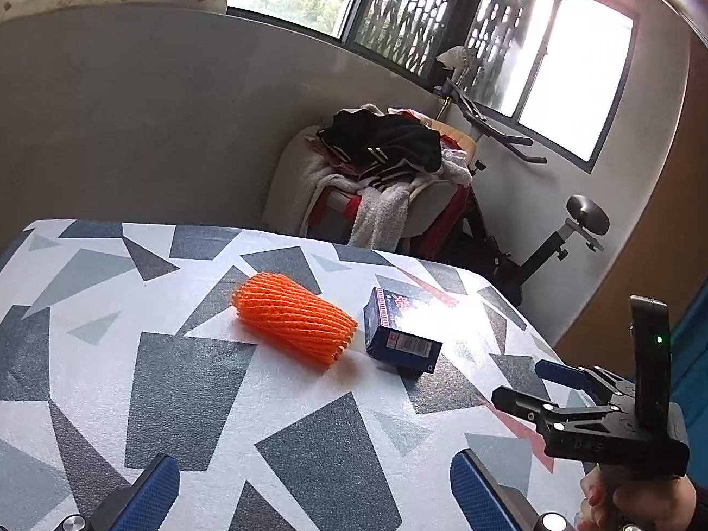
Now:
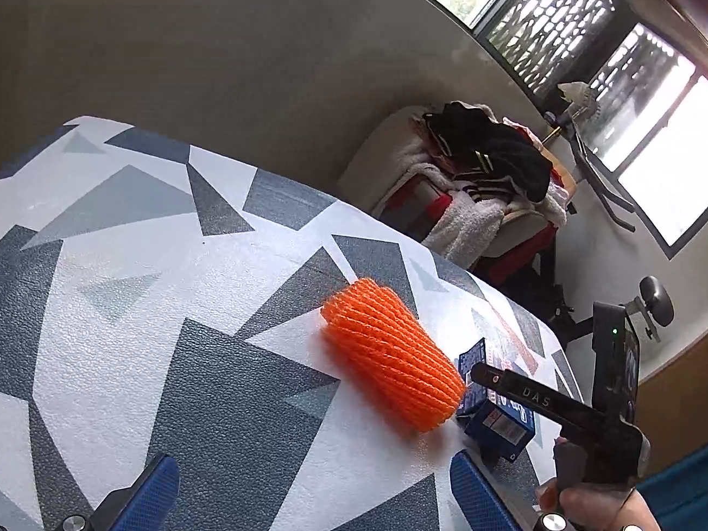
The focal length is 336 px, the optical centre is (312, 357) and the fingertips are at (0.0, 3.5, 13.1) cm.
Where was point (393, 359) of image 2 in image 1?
[285, 315]
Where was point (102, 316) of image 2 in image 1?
[87, 343]
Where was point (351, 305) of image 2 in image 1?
[249, 291]
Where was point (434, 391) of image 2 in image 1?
[321, 327]
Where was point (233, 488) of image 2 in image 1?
[189, 421]
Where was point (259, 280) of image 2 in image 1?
[188, 298]
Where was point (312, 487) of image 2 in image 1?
[245, 412]
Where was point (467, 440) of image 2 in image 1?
[381, 365]
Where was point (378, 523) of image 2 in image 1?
[306, 430]
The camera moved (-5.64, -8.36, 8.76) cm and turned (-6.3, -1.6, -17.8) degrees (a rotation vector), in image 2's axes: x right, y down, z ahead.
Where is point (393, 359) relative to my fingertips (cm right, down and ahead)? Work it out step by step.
In image 1: (285, 315)
Lens distortion: small
With the camera's turn undone = (285, 315) rotated by (6.3, 1.6, 17.8) degrees = (314, 272)
Parallax in y = 272 - 359 = -87 px
Pixels from centre = 272 - 357 = -85 px
Depth = (focal length · move down - pixels from centre · move ahead) / parallax = (336 · (-8.36) - (-85) · 8.76) / (-87) = (-2808.96 - (-744.6)) / (-87) = -2064.36 / (-87) = 23.7 cm
Right of the camera = (x - centre x) · depth / focal length = (393 - 312) · 23.7 / 336 = 5.7 cm
Down from the camera = (y - centre y) · depth / focal length = (359 - 357) · 23.7 / 336 = 0.1 cm
From the fingertips = (right, down, depth) - fingertips = (5.7, 0.1, 23.7) - (0.0, 3.5, 13.1) = (5.7, -3.4, 10.6) cm
Between the fingers? no
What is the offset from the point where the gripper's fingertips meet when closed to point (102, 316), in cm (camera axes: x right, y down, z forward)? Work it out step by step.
In image 1: (87, 343)
Lens distortion: too large to triangulate
Estimated depth ≈ 19.1 cm
Right of the camera ≈ -14.1 cm
Down from the camera ≈ -2.7 cm
From the fingertips = (right, down, depth) - fingertips = (-14.1, -2.7, 19.1) - (0.0, 3.5, 13.1) = (-14.1, -6.2, 6.0) cm
Between the fingers? no
